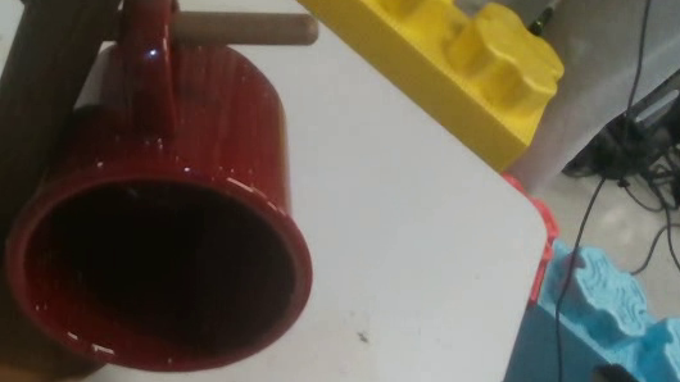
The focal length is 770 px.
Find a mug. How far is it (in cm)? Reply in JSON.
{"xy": [158, 257], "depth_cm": 32.9}
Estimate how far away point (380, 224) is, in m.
0.478
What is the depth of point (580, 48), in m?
0.952
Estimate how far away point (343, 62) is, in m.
0.558
